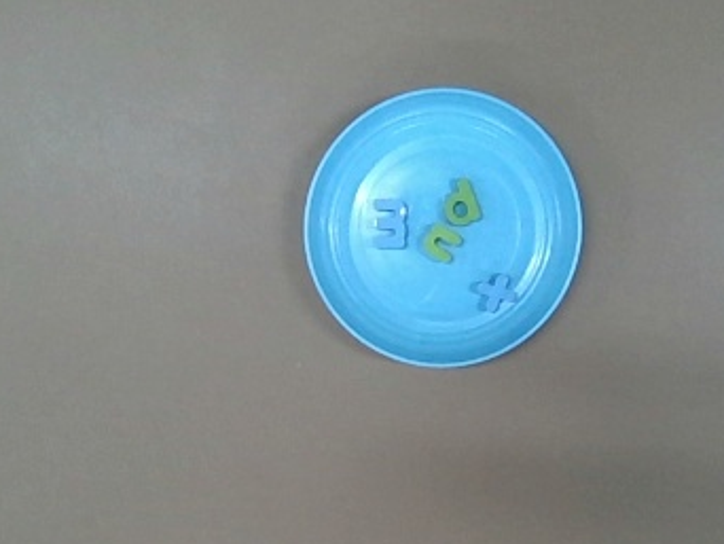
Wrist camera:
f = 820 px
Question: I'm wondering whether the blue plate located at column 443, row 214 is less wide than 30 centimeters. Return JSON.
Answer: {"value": true}

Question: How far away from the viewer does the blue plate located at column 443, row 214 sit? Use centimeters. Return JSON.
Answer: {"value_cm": 60.6}

